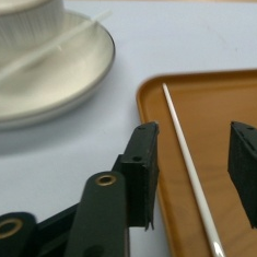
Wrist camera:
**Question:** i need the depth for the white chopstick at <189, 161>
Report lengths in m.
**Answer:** 0.176 m

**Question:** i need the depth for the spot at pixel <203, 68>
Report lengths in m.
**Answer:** 0.264 m

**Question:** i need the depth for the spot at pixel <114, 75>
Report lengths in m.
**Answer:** 0.254 m

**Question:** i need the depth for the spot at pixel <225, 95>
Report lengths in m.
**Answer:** 0.229 m

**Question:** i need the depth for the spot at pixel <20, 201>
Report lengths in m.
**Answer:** 0.166 m

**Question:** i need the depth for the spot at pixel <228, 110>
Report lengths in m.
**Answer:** 0.215 m

